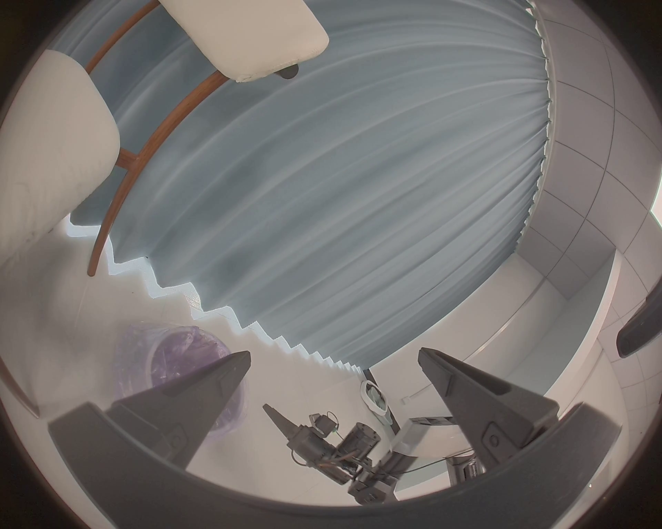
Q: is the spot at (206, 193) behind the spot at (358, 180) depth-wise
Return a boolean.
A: False
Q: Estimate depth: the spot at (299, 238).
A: 57.6 centimeters.
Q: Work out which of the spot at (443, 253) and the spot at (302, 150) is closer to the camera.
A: The spot at (302, 150).
